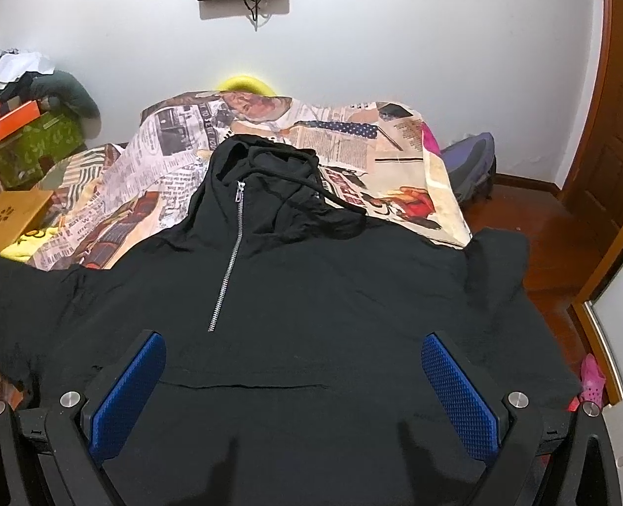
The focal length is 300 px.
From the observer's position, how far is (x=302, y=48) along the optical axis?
1.165 meters

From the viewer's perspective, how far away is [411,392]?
19.5cm

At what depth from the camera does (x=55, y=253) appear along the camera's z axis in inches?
16.72

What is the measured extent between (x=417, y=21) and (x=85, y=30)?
5.494 feet

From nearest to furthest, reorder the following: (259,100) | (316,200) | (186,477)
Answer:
(186,477), (316,200), (259,100)

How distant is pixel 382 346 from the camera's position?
0.741 ft

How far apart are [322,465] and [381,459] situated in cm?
3.7

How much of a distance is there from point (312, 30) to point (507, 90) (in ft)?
3.575

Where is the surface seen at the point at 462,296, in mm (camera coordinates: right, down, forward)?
(149, 42, 269)

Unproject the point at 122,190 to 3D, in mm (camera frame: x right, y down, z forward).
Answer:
(-395, -133, 538)

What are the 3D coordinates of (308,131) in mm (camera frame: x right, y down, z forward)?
(-5, -280, 663)

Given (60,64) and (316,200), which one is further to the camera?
(60,64)

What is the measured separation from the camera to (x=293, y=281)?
11.81 inches

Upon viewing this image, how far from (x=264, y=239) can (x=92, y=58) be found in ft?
5.357

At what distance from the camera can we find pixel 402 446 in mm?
163

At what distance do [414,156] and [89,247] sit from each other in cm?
74.5

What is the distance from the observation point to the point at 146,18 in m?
0.964

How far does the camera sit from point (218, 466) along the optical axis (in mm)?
156

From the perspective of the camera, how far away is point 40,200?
58.3cm

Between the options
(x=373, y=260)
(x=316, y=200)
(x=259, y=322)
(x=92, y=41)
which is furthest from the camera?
(x=92, y=41)

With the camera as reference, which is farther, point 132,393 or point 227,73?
point 227,73

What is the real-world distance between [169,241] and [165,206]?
0.587ft

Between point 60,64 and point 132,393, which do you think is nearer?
point 132,393
